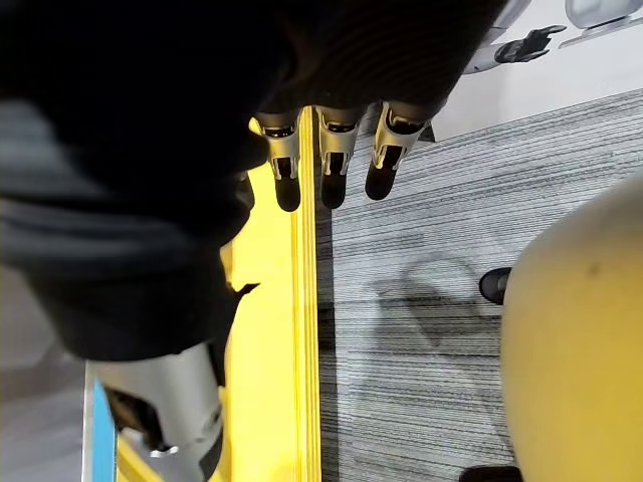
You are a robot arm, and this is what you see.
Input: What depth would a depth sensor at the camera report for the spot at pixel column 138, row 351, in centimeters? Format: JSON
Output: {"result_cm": 5.6}
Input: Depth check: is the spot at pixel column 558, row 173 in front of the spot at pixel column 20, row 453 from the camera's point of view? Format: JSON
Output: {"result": true}
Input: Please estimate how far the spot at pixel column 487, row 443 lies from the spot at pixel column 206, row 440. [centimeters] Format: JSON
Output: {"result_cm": 51.1}
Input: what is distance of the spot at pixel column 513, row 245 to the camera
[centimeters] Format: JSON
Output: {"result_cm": 44.6}
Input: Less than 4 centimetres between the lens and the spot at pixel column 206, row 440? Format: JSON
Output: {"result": false}
